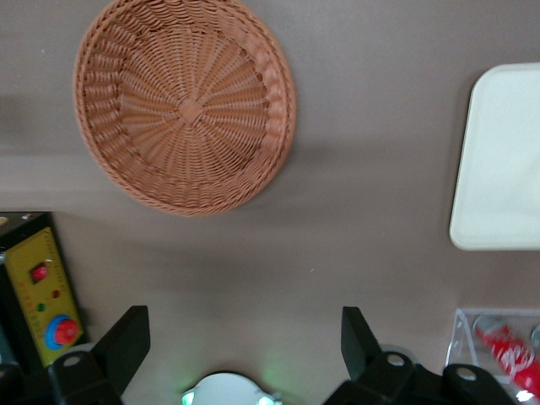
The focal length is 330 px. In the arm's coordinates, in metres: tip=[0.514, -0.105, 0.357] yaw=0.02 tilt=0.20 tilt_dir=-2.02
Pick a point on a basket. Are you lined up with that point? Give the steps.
Basket: pixel (186, 97)
Going straight down, the gripper lands at: (283, 162)
Gap right in the image: about -0.136 m
Gap up in the image: about 0.096 m
Image right, in the arm's axes = (cos(yaw), sin(yaw)) = (cos(0.02), sin(0.02)) = (1.000, 0.020)
Image up, in the arm's axes = (-sin(yaw), cos(yaw)) = (-0.020, 1.000)
Move = gap right * image right + gap up * image up = -0.136 * (1.000, 0.020) + 0.096 * (-0.020, 1.000) = (-0.138, 0.093) m
Goal = tip + move = (0.514, -0.105) + (-0.138, 0.093) = (0.376, -0.012) m
Length of the move = sqrt((-0.138)^2 + 0.093^2) = 0.166 m
Lined up (within 0.02 m)? 0.166 >= 0.02, so no
